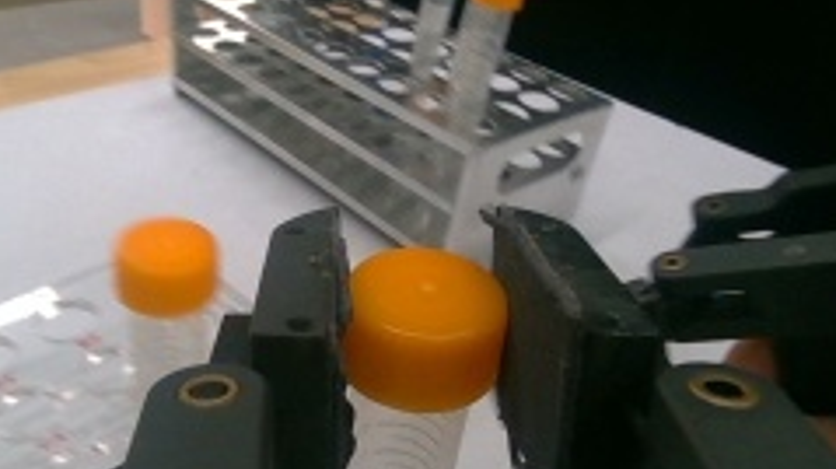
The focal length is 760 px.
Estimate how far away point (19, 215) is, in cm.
36.5
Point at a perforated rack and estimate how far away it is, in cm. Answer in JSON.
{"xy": [292, 43], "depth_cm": 38.7}
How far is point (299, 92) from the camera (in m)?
0.41
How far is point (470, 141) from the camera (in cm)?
31.5
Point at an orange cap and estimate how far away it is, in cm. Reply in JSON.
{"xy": [424, 337], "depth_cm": 9.8}
